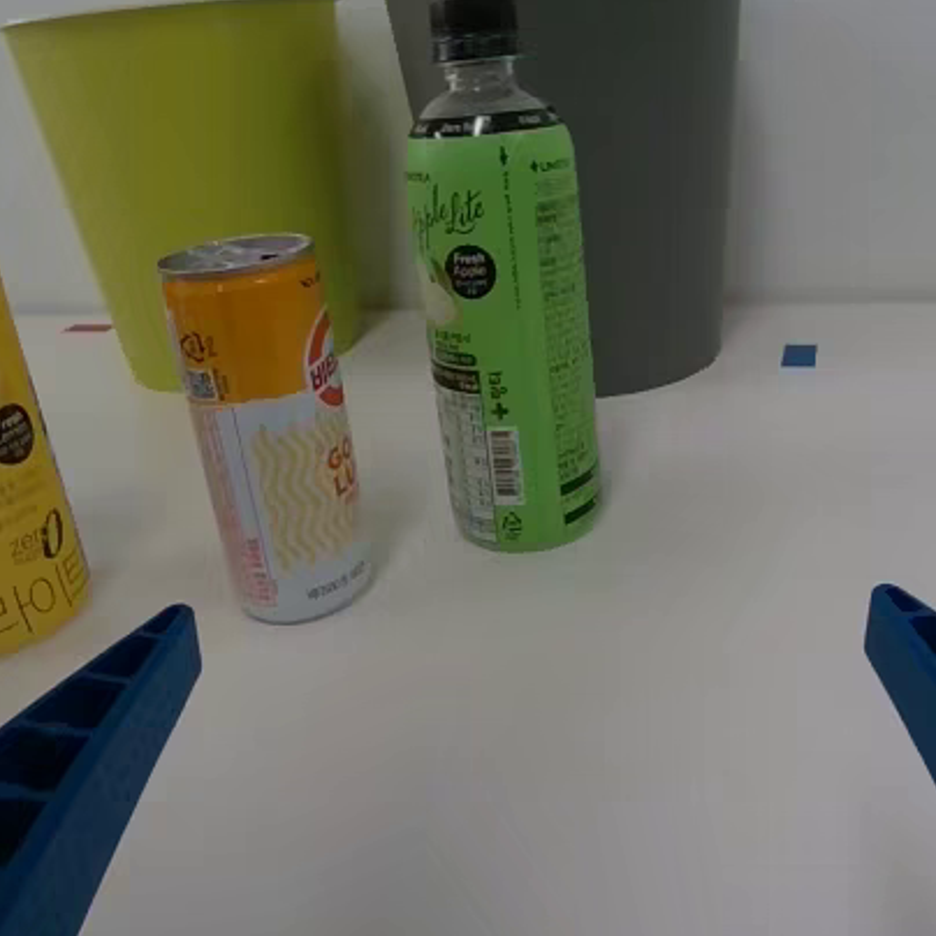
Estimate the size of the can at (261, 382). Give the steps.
Actual span: about 13.8 cm
Endpoints: (231, 240), (313, 618)
Apparent span = sqrt((313 - 231)^2 + (618 - 240)^2) = 387 px
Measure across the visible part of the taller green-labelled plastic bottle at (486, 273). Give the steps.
Actual span: about 6.1 cm
Endpoints: (419, 281), (583, 264)
Apparent span = sqrt((583 - 419)^2 + (281 - 264)^2) = 165 px
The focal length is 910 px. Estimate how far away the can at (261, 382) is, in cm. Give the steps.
Distance from the camera = focal length * actual span / apparent span = 910 * 13.8 / 387 = 32.4 cm
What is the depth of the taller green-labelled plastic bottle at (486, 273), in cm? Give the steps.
Distance from the camera = focal length * actual span / apparent span = 910 * 6.1 / 165 = 33.6 cm
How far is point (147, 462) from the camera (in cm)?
48.3
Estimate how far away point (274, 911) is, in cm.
22.0
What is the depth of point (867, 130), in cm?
58.4
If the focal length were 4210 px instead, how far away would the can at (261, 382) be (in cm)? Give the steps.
Distance from the camera = focal length * actual span / apparent span = 4210 * 13.8 / 387 = 150.1 cm
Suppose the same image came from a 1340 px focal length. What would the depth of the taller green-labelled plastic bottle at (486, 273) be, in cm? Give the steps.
Distance from the camera = focal length * actual span / apparent span = 1340 * 6.1 / 165 = 49.5 cm
